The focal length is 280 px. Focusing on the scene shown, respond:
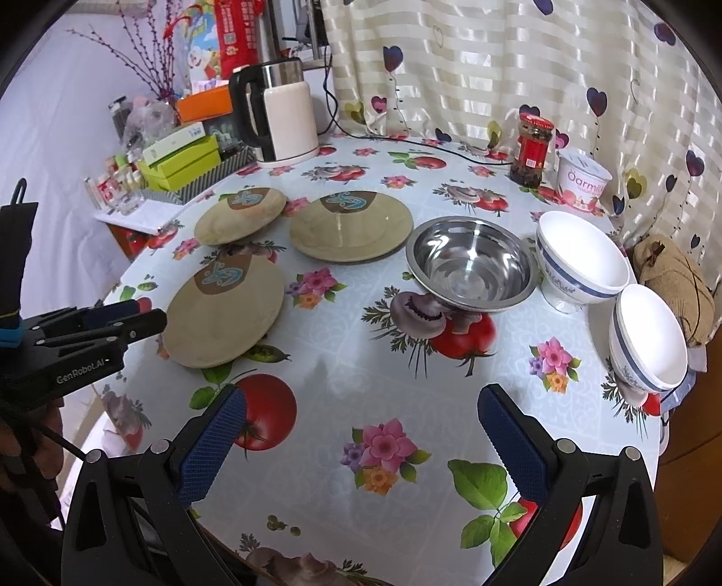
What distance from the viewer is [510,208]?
35.8 cm

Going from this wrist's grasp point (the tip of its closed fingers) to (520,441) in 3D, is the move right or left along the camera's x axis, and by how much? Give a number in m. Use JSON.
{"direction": "right", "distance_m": 0.050}

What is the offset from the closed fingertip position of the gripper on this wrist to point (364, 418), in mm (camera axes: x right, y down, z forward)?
(2, 46, 65)

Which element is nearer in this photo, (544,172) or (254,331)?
(254,331)

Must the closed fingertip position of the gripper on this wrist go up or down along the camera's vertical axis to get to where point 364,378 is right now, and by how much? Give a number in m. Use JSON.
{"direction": "down", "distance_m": 0.021}

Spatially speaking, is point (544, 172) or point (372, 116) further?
point (372, 116)

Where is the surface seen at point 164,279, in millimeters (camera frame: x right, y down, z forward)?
(-275, -38, 320)

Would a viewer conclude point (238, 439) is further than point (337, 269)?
No

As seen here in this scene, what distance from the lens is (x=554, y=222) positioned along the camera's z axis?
0.23m

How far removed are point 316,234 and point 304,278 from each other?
0.07 metres

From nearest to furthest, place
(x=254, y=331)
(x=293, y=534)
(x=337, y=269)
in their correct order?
(x=293, y=534) < (x=254, y=331) < (x=337, y=269)

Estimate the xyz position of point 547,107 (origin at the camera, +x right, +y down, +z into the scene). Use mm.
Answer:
(376, -400, 351)

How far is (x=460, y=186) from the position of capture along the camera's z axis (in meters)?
0.40

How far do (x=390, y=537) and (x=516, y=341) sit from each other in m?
0.19

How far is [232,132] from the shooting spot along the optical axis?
573 mm

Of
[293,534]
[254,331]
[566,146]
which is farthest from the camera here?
[566,146]

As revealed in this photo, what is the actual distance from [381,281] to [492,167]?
399mm

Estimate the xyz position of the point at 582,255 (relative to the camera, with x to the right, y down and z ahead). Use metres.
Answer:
(0.238, -0.055, 0.224)

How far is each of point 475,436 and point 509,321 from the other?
0.12 m

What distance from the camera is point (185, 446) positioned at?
6.4 centimetres

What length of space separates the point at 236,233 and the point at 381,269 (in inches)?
8.45

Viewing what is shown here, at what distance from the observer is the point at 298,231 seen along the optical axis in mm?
321

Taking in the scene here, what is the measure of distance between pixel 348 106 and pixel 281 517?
728 millimetres

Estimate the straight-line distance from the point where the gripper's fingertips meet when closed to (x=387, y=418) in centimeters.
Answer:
8.1

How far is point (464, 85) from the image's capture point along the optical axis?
414 mm

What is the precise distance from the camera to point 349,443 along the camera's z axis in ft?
0.60

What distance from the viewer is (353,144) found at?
1.866 feet
